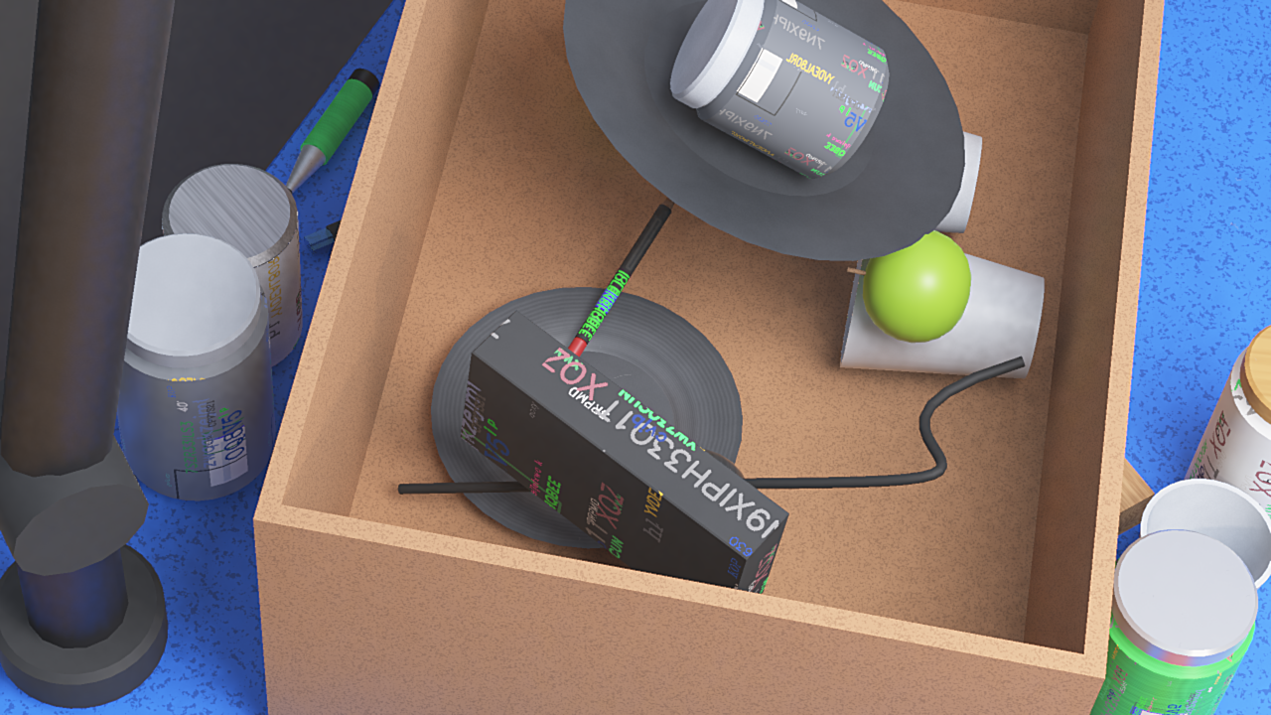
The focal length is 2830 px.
Query: The point at (607,559) from the point at (576,164), distance in m?
Result: approx. 0.28 meters
Query: Need depth of the box located at (615,464) from the camera. (in m)
Result: approx. 1.43 meters
Query: Estimate how far from the lens the jar located at (1176,626) is. (in m)
Result: approx. 1.40 meters
Query: Quick one: the point at (159,207) or the point at (151,396), which is farther out from the camera?
Result: the point at (159,207)
